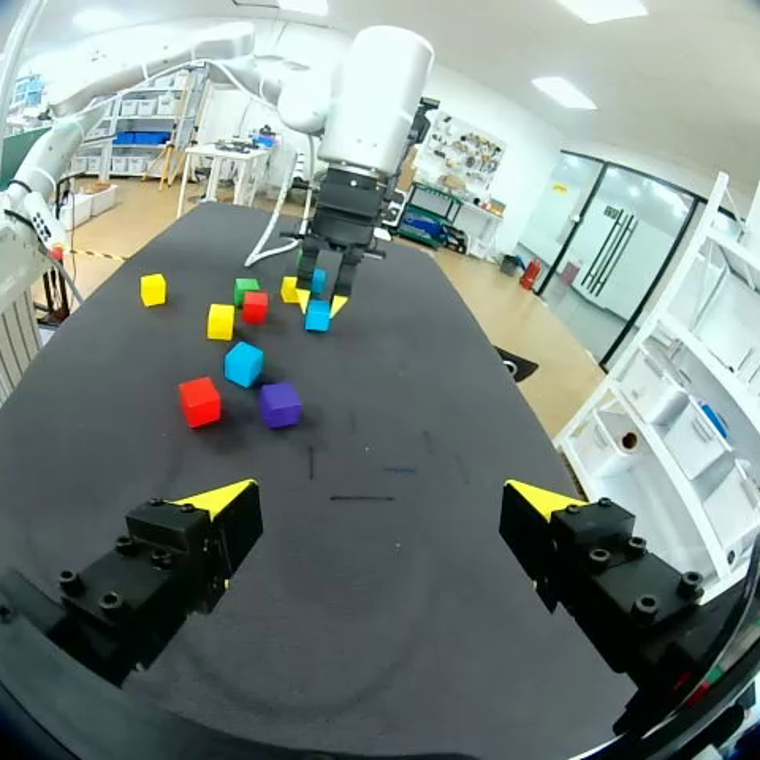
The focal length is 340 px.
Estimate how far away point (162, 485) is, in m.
0.207
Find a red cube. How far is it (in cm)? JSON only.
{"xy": [198, 395], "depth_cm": 25.3}
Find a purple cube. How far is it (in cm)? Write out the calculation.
Location: (279, 399)
Edges: (281, 383), (281, 426)
Size in pixels = 426 - 383 = 43 px
Real size ≈ 3.9 cm
Distance = focal length · real size / size in pixels = 340 · 3.9 / 43 = 30.8 cm
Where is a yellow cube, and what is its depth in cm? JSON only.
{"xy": [152, 284], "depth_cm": 34.5}
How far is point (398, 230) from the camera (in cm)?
382.0
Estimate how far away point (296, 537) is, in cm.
22.4
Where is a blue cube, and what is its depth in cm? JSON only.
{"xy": [244, 363], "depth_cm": 30.8}
